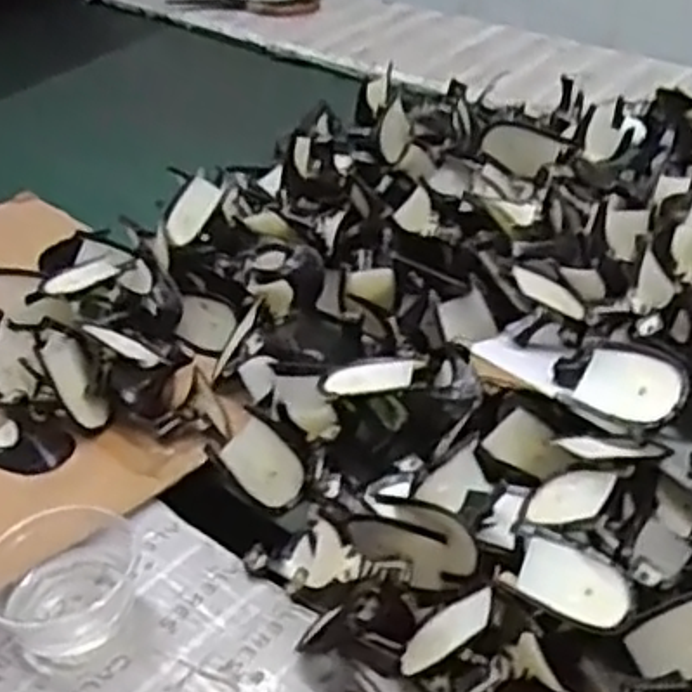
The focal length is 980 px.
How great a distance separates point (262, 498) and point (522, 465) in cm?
17.3

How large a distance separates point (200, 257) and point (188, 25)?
2.136 ft

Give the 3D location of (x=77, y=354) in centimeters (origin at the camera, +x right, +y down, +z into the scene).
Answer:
(-19.3, 0.7, 71.4)

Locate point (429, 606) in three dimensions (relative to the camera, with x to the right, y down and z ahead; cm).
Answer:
(4.6, 14.5, 54.1)

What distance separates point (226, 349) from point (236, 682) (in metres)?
0.287

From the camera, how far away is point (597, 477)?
0.540 m

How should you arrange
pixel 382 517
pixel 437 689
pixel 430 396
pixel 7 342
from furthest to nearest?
pixel 7 342
pixel 430 396
pixel 382 517
pixel 437 689

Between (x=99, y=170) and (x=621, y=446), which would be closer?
(x=621, y=446)

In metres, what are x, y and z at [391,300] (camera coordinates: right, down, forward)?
(0.035, -0.034, 0.755)

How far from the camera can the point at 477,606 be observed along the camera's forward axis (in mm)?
518

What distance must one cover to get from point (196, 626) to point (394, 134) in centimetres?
48.1

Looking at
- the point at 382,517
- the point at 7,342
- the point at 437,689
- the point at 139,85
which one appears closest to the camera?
the point at 437,689

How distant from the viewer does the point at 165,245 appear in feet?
2.649

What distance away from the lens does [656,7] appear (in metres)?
1.855

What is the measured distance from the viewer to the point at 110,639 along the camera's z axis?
1.852 feet

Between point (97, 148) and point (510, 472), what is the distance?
97.5cm

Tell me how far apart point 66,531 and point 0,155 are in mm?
835

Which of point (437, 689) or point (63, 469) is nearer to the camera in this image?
point (437, 689)

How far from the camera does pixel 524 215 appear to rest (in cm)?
72.4

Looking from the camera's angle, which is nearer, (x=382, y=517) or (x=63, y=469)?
(x=382, y=517)

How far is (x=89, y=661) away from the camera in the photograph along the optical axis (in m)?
0.556

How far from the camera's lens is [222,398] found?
72.6cm

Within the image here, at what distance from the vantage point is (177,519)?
0.648 m
